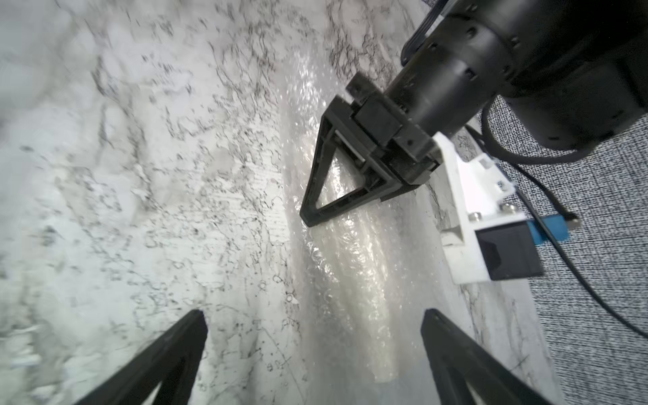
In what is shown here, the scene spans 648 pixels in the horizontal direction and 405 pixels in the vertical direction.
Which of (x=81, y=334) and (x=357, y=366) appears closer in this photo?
(x=81, y=334)

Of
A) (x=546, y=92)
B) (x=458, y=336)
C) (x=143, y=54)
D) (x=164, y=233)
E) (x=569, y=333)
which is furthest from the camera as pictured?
(x=569, y=333)

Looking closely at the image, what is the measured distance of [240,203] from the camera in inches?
8.09

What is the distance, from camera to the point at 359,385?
0.208m

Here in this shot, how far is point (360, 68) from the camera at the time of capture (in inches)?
14.21

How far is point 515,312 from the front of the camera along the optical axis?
0.365 m

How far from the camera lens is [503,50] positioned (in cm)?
12.4

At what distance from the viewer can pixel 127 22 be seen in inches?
8.08

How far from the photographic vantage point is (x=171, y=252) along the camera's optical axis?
0.559 feet

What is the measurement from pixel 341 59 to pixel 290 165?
20.4 centimetres

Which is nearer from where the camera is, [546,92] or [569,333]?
[546,92]

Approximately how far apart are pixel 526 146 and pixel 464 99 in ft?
1.578

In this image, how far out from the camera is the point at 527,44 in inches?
4.86

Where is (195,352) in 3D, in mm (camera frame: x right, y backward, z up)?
(-47, -88, -56)

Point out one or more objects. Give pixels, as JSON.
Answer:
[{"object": "bubble wrap", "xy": [365, 280]}]

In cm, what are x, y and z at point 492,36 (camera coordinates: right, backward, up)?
(9.5, -12.2, 8.1)

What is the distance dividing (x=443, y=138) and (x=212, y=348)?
207 millimetres

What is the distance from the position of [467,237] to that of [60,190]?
0.263 metres
